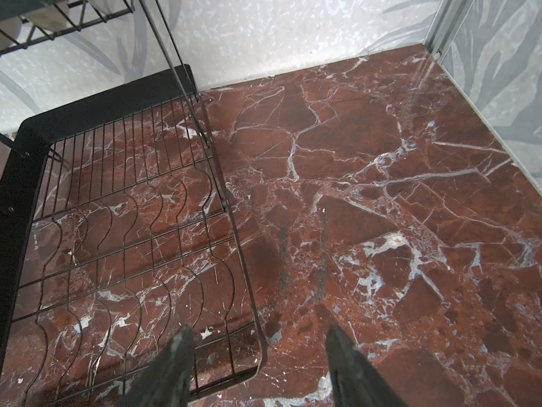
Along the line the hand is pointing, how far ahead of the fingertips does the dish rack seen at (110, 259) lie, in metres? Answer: 0.184
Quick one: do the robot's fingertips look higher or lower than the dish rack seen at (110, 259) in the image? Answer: lower
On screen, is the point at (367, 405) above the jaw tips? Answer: no
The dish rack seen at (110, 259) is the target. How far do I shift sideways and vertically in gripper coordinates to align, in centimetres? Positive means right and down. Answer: (-20.3, 11.3)
